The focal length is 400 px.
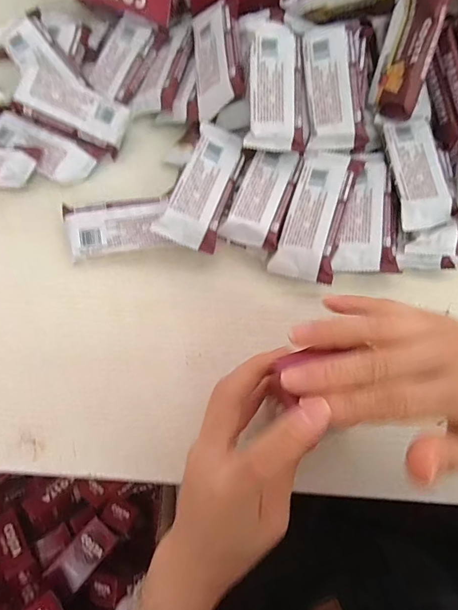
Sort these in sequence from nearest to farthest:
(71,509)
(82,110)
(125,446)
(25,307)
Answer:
1. (125,446)
2. (25,307)
3. (82,110)
4. (71,509)

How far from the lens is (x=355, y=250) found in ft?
1.09

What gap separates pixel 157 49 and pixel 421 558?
0.57 meters

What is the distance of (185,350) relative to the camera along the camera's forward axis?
1.083 feet

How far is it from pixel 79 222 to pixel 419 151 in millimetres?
301

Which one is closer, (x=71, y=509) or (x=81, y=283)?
(x=81, y=283)

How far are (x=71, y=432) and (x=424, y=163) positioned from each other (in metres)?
0.36

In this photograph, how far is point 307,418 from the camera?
0.19m

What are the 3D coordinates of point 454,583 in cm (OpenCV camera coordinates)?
(20.8, 25.7, 35.8)

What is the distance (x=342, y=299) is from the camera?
244mm

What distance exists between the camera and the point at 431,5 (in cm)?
31.8

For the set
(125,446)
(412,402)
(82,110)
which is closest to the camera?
(412,402)

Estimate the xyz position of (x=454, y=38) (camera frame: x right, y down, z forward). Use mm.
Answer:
(190, -225, 328)

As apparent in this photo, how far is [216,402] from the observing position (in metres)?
0.23

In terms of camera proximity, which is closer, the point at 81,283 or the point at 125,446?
the point at 125,446

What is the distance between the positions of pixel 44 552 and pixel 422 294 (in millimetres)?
698

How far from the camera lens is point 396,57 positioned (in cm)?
34.4

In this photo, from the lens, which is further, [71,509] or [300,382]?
[71,509]

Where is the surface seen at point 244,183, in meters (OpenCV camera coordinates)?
(0.014, -0.107, 0.350)

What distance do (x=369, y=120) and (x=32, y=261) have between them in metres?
0.34

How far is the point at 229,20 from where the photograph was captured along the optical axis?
0.37m

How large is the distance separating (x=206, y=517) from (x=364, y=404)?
0.351ft

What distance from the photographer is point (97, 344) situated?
33.5 centimetres
